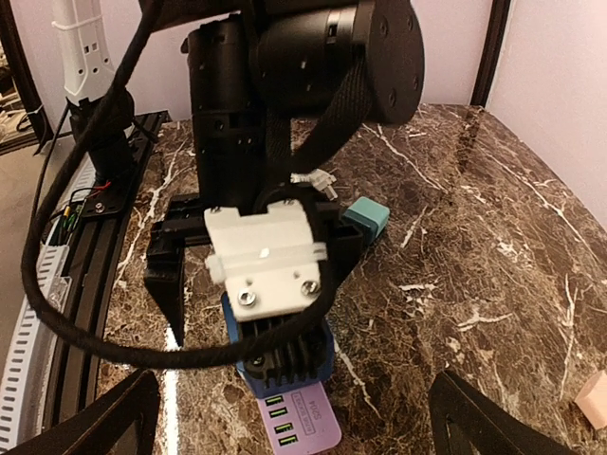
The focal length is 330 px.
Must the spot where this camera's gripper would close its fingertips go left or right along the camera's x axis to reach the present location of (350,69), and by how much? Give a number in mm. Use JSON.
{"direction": "right", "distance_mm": 18}

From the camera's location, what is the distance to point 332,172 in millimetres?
441

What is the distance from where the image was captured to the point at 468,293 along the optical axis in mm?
302

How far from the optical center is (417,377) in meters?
0.245

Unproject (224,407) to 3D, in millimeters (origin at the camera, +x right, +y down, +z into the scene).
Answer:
(-57, 144, 231)

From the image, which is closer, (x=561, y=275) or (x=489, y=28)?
(x=561, y=275)

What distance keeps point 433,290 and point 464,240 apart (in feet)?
0.298

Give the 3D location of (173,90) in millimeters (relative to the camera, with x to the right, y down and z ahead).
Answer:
(-245, -278, 585)

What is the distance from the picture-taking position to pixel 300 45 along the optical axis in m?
0.107

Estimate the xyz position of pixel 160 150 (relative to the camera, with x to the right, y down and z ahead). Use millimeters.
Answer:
(-222, -130, 500)

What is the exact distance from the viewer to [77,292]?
30.5 cm

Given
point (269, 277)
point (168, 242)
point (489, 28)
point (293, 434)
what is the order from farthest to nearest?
1. point (489, 28)
2. point (293, 434)
3. point (168, 242)
4. point (269, 277)

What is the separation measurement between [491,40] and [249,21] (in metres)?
0.717

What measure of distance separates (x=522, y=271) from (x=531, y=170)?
0.259m

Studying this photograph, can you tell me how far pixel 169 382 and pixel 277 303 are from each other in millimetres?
190

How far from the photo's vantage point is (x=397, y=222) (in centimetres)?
37.5

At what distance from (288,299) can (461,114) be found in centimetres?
65.5

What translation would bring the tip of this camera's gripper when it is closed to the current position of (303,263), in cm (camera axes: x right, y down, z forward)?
(0.3, -3.8, 3.7)

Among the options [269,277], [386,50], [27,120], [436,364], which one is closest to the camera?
[386,50]

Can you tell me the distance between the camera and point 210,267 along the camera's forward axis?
0.426 feet

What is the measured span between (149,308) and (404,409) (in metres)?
0.252

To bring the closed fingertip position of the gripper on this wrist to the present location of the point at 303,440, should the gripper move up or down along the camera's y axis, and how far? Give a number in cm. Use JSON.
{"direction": "down", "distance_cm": 9.2}

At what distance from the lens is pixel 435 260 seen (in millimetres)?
334

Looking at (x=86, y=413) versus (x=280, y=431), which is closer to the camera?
(x=86, y=413)

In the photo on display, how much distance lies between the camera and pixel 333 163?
457 millimetres

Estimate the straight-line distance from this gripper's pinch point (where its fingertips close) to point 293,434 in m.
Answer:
0.132
